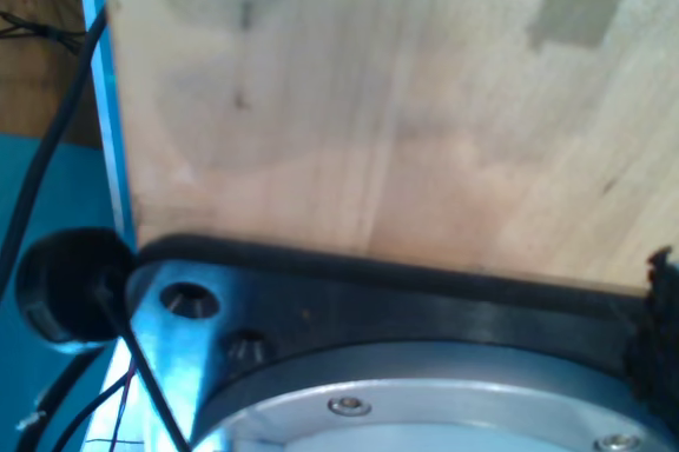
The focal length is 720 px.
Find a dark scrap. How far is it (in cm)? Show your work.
Location: (663, 316)
Opposite edges: (651, 256), (651, 407)
Size in the image = 407 − 256 = 151 px
Physical size ≈ 2.7 cm
Depth = focal length × physical size / size in the image = 720 × 2.7 / 151 = 12.9 cm
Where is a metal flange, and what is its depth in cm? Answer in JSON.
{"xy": [420, 401], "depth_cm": 13.9}
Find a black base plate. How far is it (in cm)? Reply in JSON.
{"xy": [397, 298], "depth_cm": 13.2}
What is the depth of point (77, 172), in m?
1.185
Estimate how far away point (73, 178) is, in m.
1.177
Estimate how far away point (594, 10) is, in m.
0.093
